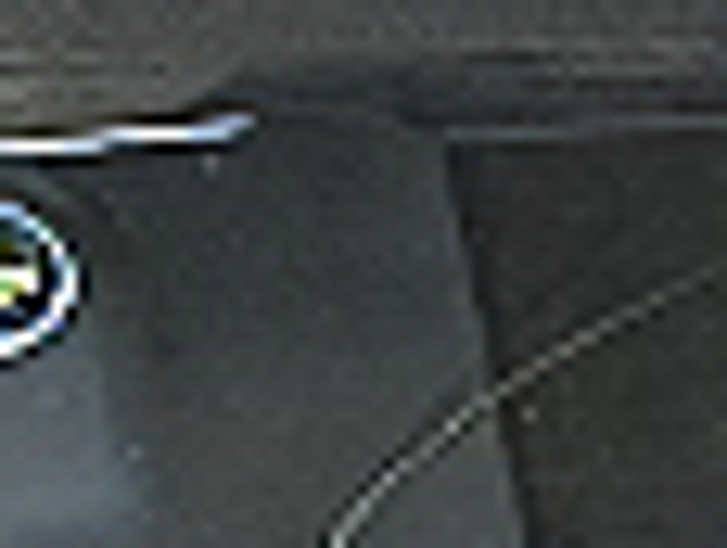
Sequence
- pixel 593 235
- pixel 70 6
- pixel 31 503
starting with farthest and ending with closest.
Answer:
pixel 70 6
pixel 593 235
pixel 31 503

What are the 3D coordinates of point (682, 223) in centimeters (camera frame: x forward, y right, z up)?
(53.3, 15.0, 2.5)

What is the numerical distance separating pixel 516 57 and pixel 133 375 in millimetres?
451

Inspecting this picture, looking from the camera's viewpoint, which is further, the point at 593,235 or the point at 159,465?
the point at 593,235

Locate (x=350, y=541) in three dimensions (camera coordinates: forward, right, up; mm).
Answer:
(412, -5, -97)

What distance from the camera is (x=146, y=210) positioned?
450 millimetres

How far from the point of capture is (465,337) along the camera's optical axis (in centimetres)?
45.0

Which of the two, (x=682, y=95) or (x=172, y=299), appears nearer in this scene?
(x=172, y=299)

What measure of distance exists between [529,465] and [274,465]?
0.11 meters

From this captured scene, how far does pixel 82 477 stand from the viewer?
0.41 m

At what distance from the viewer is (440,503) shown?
1.384 feet

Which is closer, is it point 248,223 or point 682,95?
point 248,223

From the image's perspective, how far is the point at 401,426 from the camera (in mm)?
432

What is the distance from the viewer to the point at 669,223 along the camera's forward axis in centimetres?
53.2

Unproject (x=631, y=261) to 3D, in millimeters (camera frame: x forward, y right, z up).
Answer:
(519, 123, 6)

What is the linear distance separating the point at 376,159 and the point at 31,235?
0.439 ft

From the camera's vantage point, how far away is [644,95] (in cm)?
80.3

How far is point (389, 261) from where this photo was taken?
45.8cm

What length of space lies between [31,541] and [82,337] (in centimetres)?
7.4

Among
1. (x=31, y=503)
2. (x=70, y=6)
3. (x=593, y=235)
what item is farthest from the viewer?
(x=70, y=6)

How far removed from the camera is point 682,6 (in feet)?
2.71

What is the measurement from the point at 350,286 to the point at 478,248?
0.271 feet

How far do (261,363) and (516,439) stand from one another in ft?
0.36
